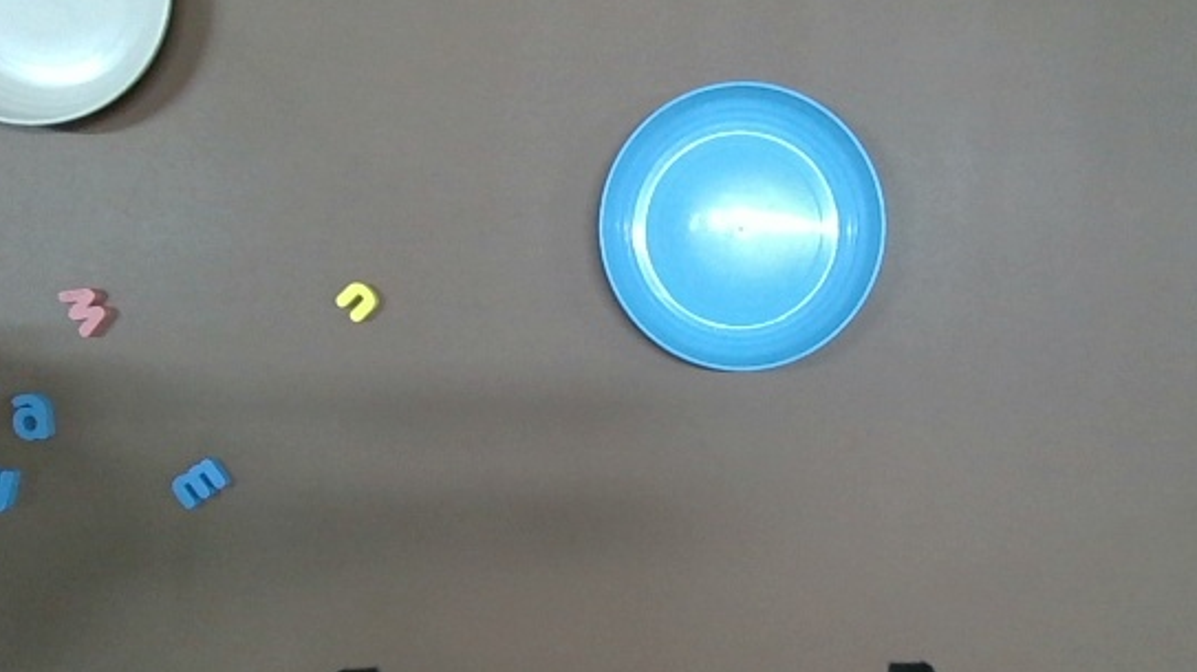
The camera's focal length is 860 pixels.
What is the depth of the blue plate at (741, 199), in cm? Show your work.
Actual size ≈ 19.7 cm
Edges: (742, 82), (742, 369)
Size in pixels = 369 - 82 = 287 px
Depth = focal length * actual size / size in pixels = 860 * 19.7 / 287 = 59.0 cm
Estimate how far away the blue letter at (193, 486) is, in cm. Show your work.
Actual size ≈ 4.1 cm
Edges: (176, 498), (222, 467)
Size in pixels = sqrt((222 - 176)^2 + (498 - 467)^2) = 55 px
Depth = focal length * actual size / size in pixels = 860 * 4.1 / 55 = 64.1 cm
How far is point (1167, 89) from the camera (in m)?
0.604
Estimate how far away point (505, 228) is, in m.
0.608
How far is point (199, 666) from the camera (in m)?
0.635
